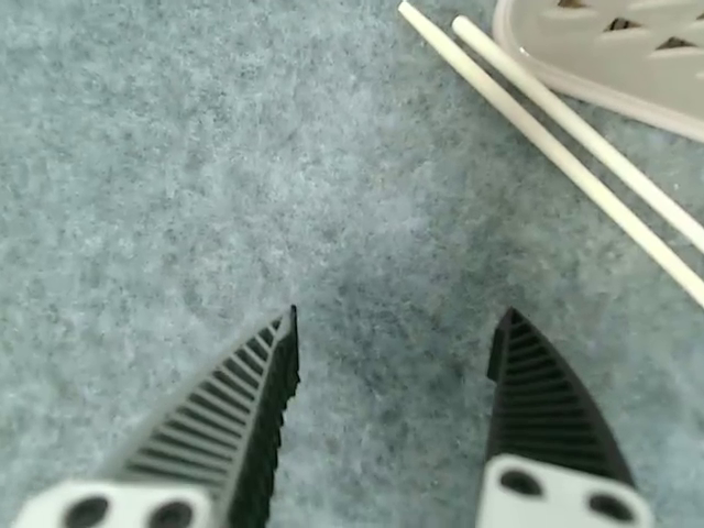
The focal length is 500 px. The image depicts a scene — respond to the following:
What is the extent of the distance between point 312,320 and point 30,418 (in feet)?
0.290

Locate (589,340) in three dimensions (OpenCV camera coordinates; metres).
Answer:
(0.076, 0.024, 0.159)

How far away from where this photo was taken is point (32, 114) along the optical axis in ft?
0.511

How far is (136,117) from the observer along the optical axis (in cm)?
15.8

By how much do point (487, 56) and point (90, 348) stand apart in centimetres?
15.6

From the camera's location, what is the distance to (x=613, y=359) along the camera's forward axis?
159mm

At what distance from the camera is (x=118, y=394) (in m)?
0.150

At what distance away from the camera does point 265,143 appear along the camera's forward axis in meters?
0.159

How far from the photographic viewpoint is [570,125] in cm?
16.4

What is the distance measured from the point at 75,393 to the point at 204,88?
0.102m

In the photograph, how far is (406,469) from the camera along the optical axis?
0.153m

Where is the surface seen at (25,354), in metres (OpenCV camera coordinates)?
(-0.098, 0.027, 0.150)

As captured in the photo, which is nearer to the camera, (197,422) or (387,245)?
(197,422)

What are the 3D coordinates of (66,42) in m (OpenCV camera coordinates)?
(-0.091, -0.071, 0.159)

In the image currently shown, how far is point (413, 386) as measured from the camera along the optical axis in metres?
0.155

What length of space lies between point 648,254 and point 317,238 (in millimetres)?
107

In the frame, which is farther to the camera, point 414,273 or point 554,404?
point 414,273

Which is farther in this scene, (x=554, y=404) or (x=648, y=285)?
(x=648, y=285)

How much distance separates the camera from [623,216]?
6.35 inches

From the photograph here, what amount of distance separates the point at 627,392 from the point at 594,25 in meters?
0.110

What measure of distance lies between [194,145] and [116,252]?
4.1cm
